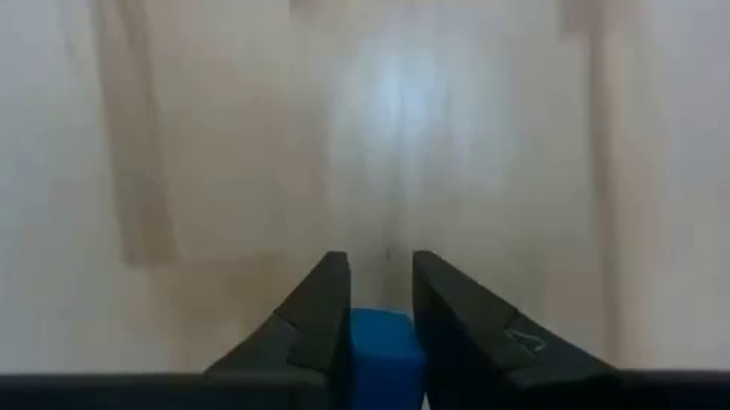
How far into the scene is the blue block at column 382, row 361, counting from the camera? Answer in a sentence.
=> The depth at the blue block at column 382, row 361 is 86 mm.
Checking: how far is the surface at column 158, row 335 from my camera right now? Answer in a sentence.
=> Looking through the camera, the surface at column 158, row 335 is about 114 mm away.
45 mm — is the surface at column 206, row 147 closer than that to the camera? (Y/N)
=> N
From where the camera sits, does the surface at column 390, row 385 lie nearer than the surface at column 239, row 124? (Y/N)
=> Y
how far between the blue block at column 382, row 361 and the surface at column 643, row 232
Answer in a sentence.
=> distance from the blue block at column 382, row 361 to the surface at column 643, row 232 is roughly 83 mm
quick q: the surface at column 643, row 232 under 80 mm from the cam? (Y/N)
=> N
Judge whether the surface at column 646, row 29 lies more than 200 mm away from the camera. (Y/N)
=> N
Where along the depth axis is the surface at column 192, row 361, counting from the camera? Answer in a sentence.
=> From the viewpoint of this photo, the surface at column 192, row 361 is 116 mm away.
